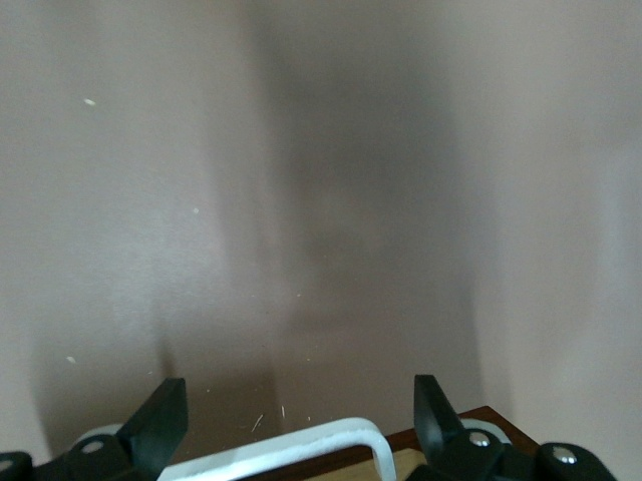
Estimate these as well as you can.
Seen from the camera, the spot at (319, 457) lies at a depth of 19.0 cm.
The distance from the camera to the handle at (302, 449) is 17.7 cm.
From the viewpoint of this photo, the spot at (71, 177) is 27.7 cm away.
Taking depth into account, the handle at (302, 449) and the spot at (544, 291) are 29.3 cm apart.
